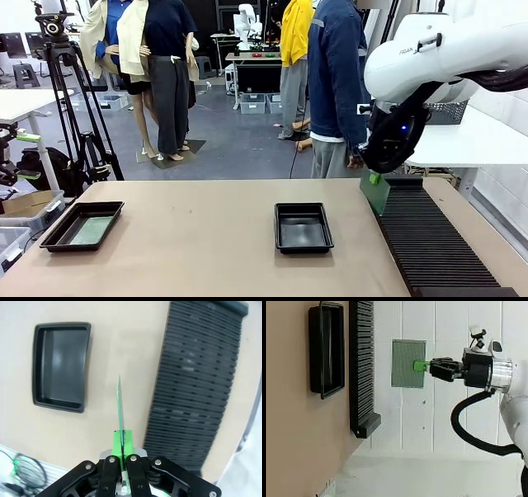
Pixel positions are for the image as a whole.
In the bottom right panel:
Physically, the thin green rectangular circuit board at [409, 364] is about 115 mm in length.
For the thin green rectangular circuit board at [409, 364], the width is 71 mm.
